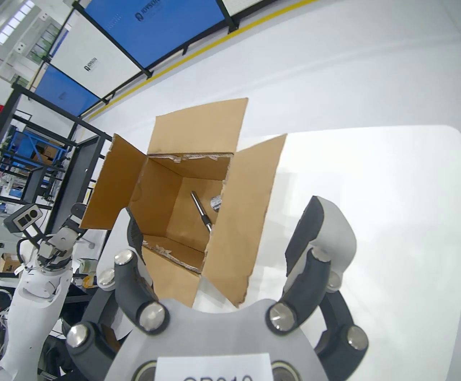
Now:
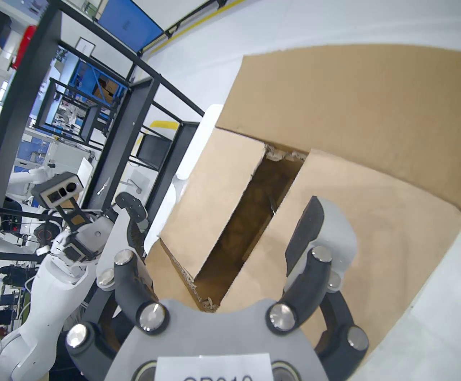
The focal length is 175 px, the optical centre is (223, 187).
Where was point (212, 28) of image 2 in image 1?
[146, 93]
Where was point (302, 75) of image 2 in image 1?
[182, 121]
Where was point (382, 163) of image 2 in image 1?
[210, 147]
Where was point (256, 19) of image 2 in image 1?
[181, 85]
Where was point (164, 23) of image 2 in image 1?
[100, 92]
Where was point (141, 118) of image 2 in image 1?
[91, 167]
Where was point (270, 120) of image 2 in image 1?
[172, 144]
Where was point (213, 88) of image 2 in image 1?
hidden
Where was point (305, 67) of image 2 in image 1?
[183, 117]
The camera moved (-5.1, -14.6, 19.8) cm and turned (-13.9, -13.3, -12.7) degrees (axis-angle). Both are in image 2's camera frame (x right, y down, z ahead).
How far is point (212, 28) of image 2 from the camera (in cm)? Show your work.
Match in image 1: (146, 93)
Lens distortion: too large to triangulate
Depth ≈ 197.7 cm
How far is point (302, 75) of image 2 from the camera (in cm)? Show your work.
Match in image 1: (182, 121)
Lens distortion: too large to triangulate
Depth ≈ 20.2 cm
